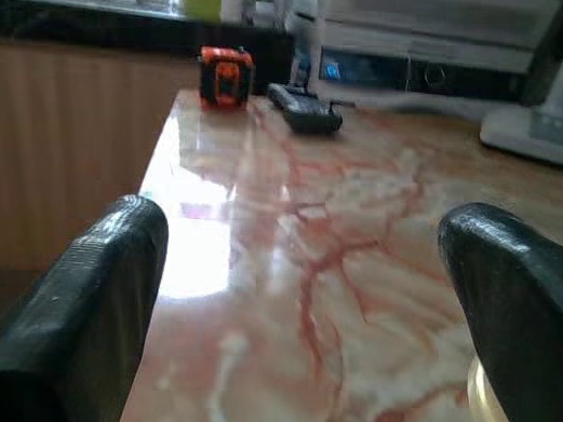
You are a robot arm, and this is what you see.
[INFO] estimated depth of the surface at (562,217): 510 millimetres.
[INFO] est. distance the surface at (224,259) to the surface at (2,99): 993 millimetres.
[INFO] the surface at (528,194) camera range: 564 millimetres.
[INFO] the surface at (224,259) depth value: 322 millimetres.
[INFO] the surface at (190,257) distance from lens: 318 millimetres.
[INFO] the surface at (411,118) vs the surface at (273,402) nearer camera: The surface at (273,402).
